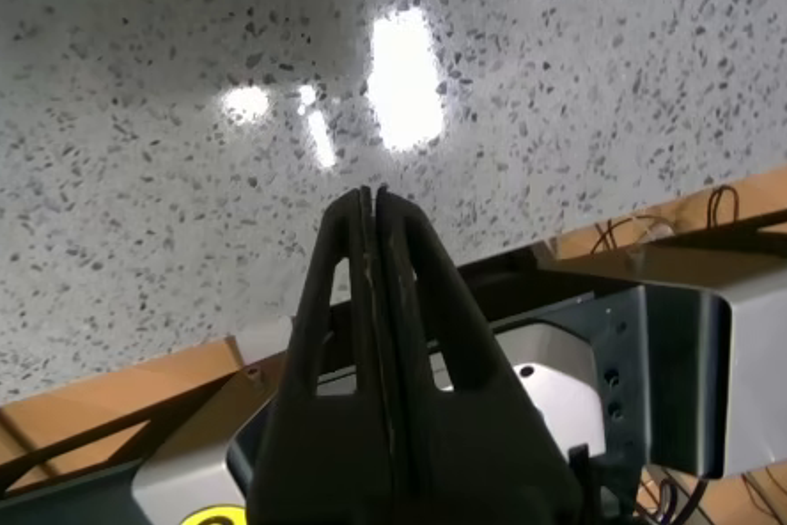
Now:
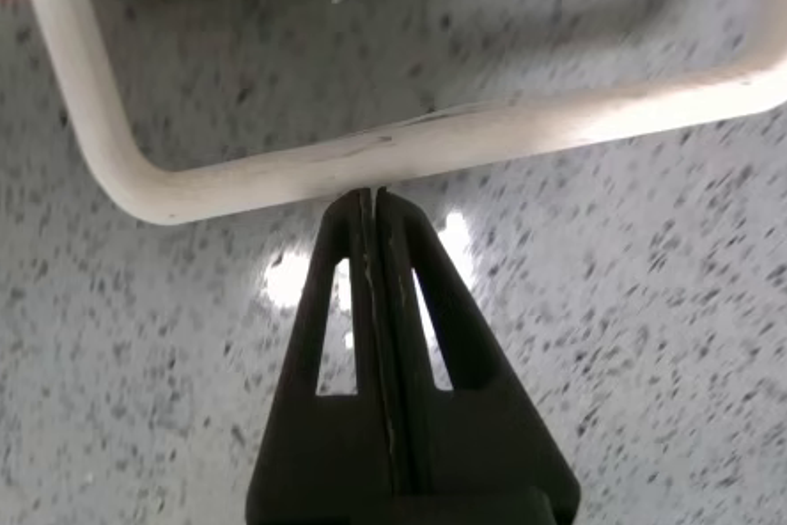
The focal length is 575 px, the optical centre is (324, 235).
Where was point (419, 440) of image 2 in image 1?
on the gripper
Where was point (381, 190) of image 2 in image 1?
on the gripper
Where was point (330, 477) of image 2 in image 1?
on the gripper
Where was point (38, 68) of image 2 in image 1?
out of view
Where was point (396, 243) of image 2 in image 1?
on the gripper
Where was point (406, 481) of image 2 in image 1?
on the gripper
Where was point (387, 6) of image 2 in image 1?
out of view
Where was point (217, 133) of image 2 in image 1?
out of view
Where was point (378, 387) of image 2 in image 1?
on the gripper
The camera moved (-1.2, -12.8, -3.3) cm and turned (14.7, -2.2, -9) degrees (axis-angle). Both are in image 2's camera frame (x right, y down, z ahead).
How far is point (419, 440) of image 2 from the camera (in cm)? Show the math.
Same point in image 1: it moves with the camera, so can't triangulate
Estimated depth ≈ 6.8 cm
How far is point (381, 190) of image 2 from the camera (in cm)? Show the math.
Same point in image 1: it moves with the camera, so can't triangulate
Estimated depth ≈ 11.1 cm
